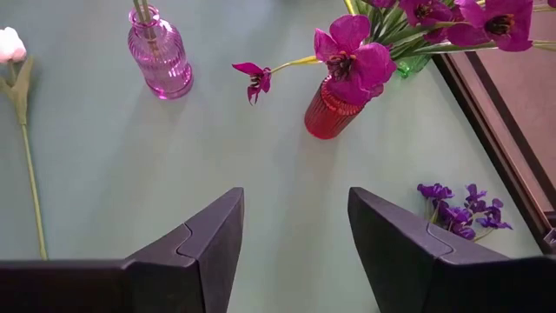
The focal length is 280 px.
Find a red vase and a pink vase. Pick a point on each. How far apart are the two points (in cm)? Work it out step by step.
Red vase: at (331, 113), depth ≈ 34.2 cm
Pink vase: at (155, 43), depth ≈ 31.2 cm
Gap in the image plane ≈ 21.5 cm
Depth gap = 34.2 − 31.2 = 3.0 cm
Straight-line distance = √(gap in the image plane² + depth gap²) = √(21.5² + 3.0²) = 21.7 cm
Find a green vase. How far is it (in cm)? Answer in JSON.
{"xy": [412, 64], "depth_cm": 44.5}
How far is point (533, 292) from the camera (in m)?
0.039
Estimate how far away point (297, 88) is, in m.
0.435
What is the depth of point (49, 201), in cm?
34.7
